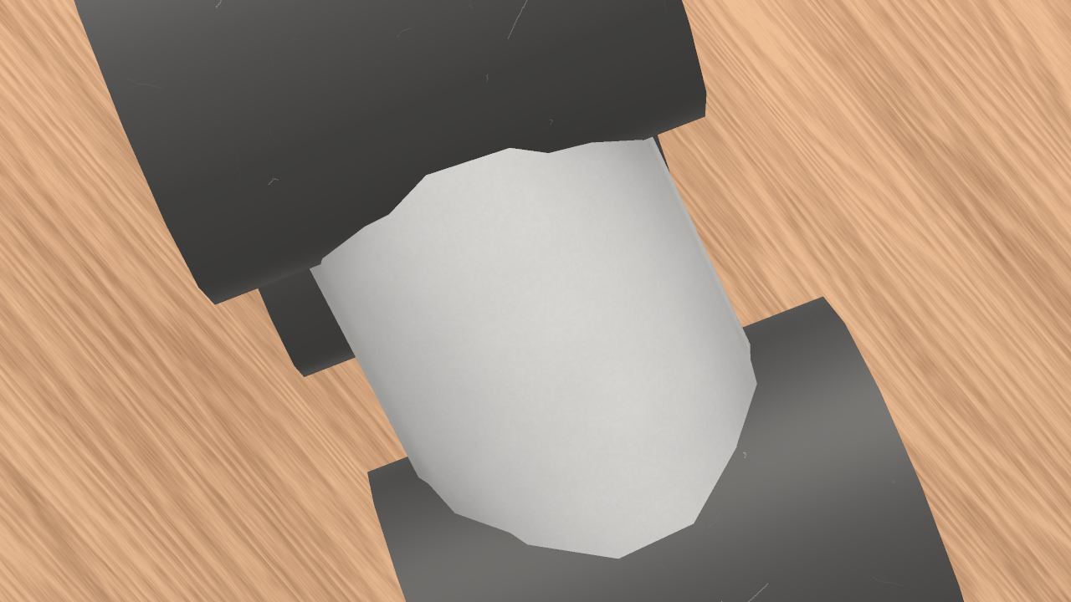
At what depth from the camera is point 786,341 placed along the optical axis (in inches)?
23.85

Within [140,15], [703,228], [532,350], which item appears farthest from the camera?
[703,228]

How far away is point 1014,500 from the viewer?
920mm

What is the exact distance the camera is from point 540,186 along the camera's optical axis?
1.834 feet

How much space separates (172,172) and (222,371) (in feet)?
1.225

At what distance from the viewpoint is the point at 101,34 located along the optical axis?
53.1 centimetres

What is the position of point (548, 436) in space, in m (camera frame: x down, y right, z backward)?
(0.025, 0.002, -0.574)

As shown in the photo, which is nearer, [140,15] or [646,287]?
[140,15]

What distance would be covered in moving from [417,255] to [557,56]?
0.048 m

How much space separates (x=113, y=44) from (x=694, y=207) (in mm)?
398

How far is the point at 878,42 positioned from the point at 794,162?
44 millimetres

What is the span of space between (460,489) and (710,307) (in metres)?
0.059

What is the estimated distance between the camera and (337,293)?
1.902 feet

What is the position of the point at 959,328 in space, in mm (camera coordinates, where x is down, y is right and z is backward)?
(8, 127, -916)

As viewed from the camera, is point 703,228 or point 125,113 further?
point 703,228

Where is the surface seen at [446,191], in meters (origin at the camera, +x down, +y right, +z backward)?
(-0.020, -0.016, -0.555)

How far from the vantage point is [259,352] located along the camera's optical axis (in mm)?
907

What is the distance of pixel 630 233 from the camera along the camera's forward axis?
0.571 meters

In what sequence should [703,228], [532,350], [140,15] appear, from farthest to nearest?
1. [703,228]
2. [532,350]
3. [140,15]

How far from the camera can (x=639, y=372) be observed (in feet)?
1.884

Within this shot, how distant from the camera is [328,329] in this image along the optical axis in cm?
72.5

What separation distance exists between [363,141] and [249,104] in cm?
2.2
